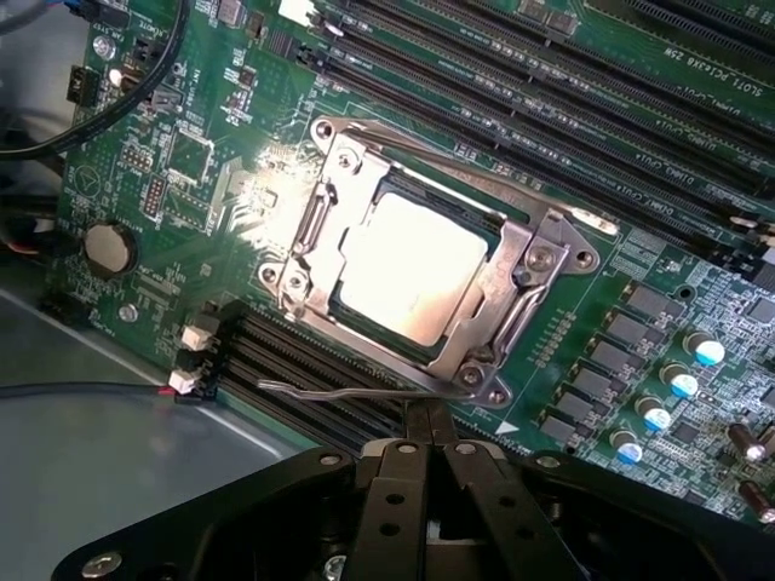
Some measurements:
(1) Is the cpu near [413, 272]'s width bigger than 0.029 meters? Yes or no?
Solution: Yes.
(2) The socket near [540, 257] — depth? A rough figure will do.
Solution: 0.15 meters or so.
(3) Estimate the camera's range to the cpu near [413, 272]. A rough figure will do.
Solution: It's about 0.16 meters away.
